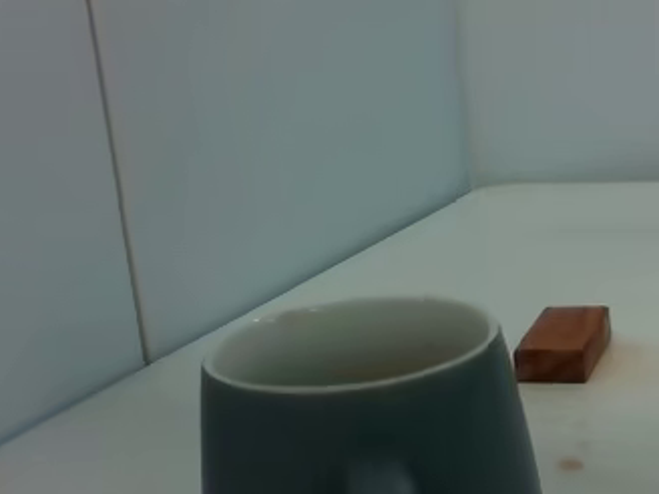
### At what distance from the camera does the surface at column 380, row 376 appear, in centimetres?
Around 35.0 cm.

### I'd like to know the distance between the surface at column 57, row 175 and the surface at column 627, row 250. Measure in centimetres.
Close to 32.7 cm.

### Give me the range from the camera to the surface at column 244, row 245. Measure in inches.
The camera is 26.6 in from the surface at column 244, row 245.

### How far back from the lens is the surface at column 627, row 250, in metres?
Somewhere near 0.698 m.

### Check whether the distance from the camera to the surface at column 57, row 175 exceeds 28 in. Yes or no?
no

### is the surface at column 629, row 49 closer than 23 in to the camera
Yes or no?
no

